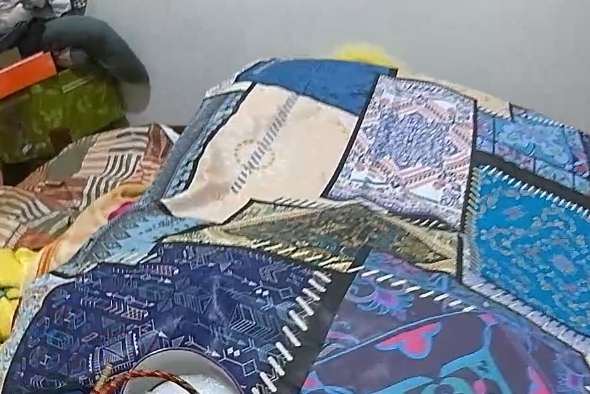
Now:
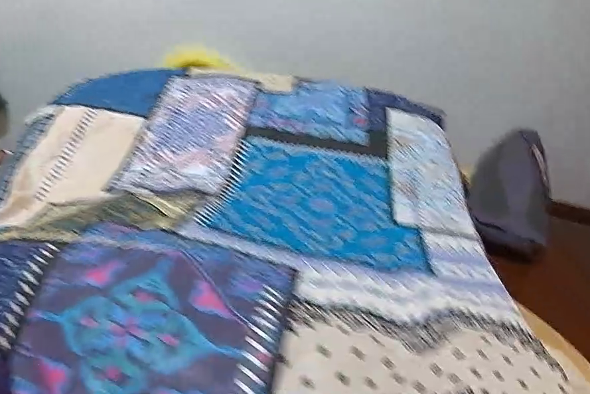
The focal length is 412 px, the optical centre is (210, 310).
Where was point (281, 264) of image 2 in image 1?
[568, 344]
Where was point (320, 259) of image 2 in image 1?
[586, 340]
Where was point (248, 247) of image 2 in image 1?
[531, 314]
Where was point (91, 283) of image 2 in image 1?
[402, 350]
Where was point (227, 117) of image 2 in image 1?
[450, 135]
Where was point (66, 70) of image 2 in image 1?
[218, 50]
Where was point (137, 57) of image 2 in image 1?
[300, 47]
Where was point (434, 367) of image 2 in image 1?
out of view
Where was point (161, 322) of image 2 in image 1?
out of view
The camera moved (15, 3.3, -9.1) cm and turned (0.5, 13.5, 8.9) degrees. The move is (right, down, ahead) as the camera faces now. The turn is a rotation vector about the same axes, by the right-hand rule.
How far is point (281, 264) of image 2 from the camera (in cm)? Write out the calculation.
Match in image 1: (568, 344)
Lens distortion: too large to triangulate
Depth: about 37.2 cm
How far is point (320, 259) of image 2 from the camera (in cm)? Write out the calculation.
Match in image 1: (586, 340)
Lens distortion: too large to triangulate
Depth: about 39.9 cm
